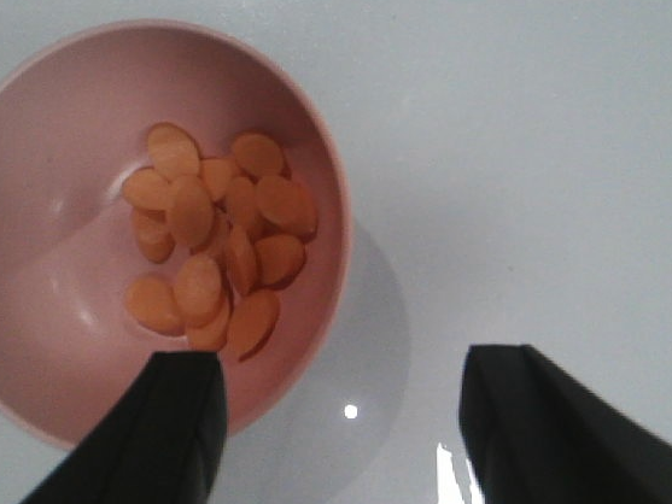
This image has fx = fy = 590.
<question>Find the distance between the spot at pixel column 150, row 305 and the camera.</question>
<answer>23.3 cm.</answer>
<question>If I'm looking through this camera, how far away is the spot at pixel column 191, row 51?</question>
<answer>20.8 cm.</answer>
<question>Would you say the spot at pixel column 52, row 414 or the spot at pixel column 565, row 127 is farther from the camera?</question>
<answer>The spot at pixel column 565, row 127.</answer>
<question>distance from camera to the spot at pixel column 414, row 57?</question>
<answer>24.6 cm.</answer>
